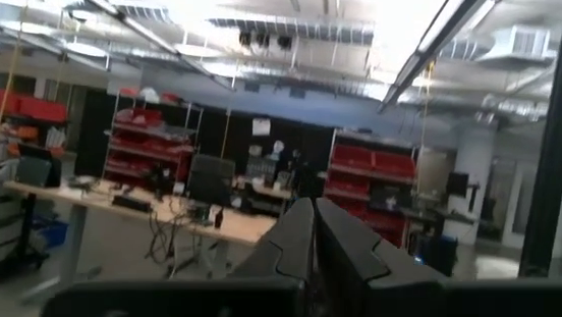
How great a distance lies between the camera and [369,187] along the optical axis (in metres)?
4.651

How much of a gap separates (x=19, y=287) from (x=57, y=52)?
13.804 feet

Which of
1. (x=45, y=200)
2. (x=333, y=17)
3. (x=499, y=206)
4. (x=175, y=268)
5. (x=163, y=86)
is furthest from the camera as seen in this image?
(x=163, y=86)

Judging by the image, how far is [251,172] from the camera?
4976 millimetres

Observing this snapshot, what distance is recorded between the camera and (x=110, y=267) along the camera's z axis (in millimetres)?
3018

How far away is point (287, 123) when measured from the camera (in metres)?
5.007

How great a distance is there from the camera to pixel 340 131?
489.8 cm

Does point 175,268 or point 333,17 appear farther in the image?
point 333,17

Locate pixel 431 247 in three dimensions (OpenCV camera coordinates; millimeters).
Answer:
(1752, 1033, 3802)

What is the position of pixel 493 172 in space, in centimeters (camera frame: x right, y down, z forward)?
(290.9, 19.5, 444.0)

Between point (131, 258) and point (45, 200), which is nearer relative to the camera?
point (45, 200)

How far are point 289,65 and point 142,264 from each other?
10.210 ft

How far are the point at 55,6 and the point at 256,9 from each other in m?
2.772

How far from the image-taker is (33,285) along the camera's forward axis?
2511 millimetres

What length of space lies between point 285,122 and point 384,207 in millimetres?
1885

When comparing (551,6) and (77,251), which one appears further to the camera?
(551,6)

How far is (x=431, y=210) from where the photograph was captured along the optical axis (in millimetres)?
3932

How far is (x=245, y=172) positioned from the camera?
16.355ft

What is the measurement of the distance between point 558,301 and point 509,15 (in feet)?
13.548

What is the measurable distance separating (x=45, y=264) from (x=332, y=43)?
3940 mm

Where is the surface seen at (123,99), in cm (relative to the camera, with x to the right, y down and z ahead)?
(-252.2, -94.8, 529.5)

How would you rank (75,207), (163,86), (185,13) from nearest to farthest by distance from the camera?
(75,207) → (185,13) → (163,86)

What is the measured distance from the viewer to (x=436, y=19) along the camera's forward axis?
88.60 inches
